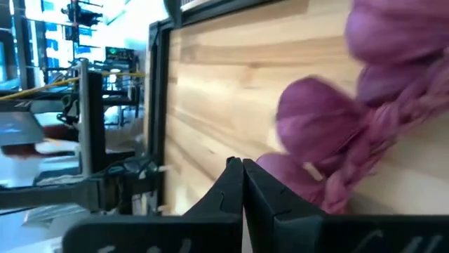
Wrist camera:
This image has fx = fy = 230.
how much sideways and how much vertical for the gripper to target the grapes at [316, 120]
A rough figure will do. Right 4 cm, up 1 cm
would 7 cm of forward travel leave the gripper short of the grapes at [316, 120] Nope
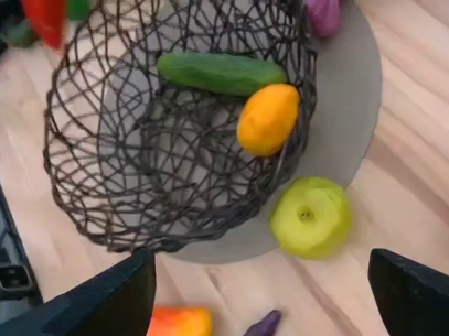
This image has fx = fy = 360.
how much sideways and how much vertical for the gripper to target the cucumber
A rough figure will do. Left 3 cm, up 5 cm
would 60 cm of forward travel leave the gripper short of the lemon Nope
